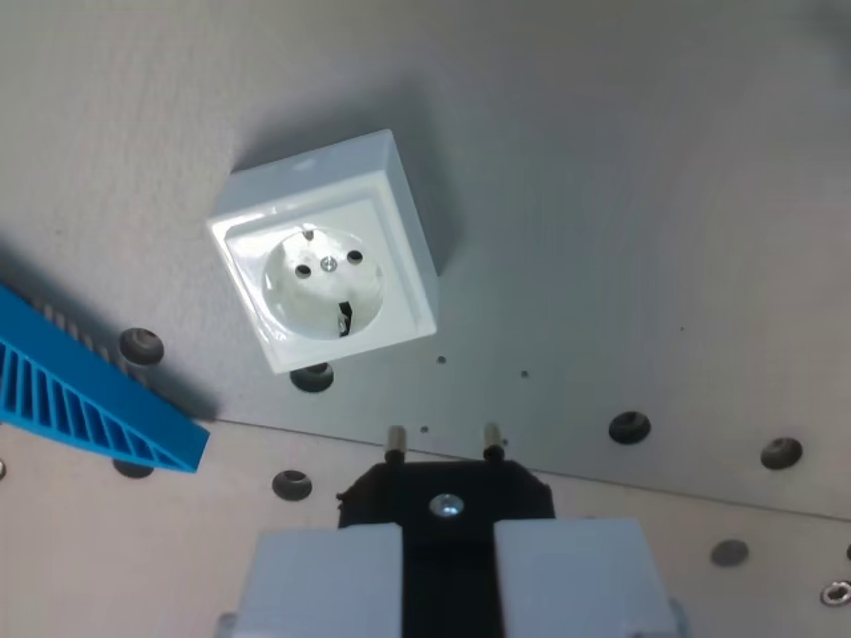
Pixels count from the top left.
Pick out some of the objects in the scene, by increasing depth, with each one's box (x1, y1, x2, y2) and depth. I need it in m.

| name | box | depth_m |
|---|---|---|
| white power socket | [209, 130, 437, 373] | 0.278 |
| blue plastic part | [0, 286, 209, 472] | 0.308 |

